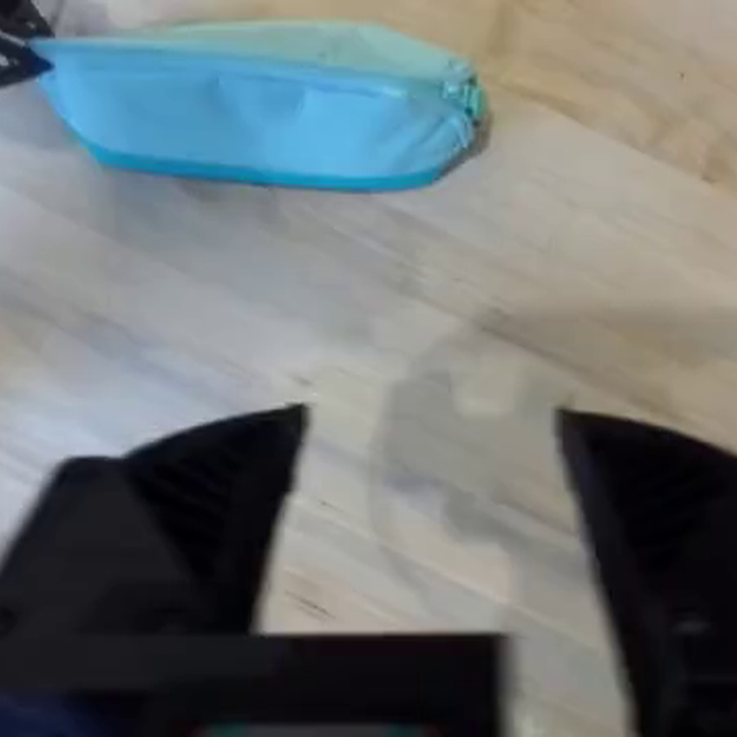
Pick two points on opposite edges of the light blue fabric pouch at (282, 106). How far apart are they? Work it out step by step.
Real span ≈ 22.5 cm
Edge pixels: (56, 106), (484, 106)
Span in pixels = 484 − 56 = 428 px
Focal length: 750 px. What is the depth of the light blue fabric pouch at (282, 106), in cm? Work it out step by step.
Distance from the camera = focal length × real span ÷ span in pixels = 750 × 22.5 ÷ 428 = 39.4 cm
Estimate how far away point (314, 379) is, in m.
0.46
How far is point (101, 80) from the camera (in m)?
0.37
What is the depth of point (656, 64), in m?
0.44
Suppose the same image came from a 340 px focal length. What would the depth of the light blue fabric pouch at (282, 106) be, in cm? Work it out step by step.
Distance from the camera = focal length × real span ÷ span in pixels = 340 × 22.5 ÷ 428 = 17.9 cm
